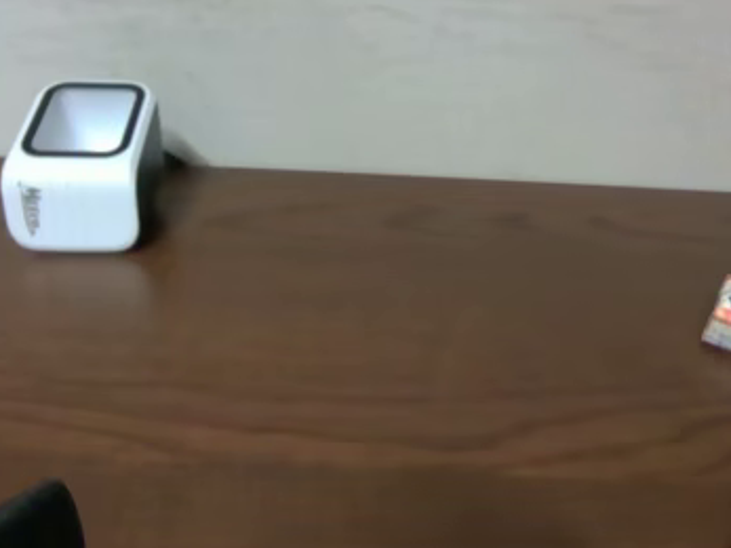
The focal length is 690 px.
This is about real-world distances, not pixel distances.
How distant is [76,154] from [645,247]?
407 millimetres

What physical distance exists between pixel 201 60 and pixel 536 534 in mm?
435

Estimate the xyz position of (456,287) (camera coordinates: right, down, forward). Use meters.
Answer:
(0.061, 0.009, 0.454)

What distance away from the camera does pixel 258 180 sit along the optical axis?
0.593 m

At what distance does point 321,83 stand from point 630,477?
15.04 inches

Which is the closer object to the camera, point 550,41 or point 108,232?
point 108,232

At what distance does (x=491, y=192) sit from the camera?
1.912ft

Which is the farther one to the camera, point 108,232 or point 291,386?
point 108,232

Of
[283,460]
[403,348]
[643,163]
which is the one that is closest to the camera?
[283,460]

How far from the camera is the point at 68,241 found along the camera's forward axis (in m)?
0.462

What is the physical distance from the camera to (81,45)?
55.1cm

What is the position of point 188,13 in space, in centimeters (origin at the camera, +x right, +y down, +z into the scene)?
(-13.5, -20.0, 53.3)

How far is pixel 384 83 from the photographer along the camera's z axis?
1.811 feet

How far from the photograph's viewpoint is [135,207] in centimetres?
45.2

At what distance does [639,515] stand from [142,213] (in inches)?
14.01

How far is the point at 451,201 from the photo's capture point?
565 millimetres

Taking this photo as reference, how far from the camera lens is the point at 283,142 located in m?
0.584

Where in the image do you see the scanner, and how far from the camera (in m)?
(81, 165), 0.443 m
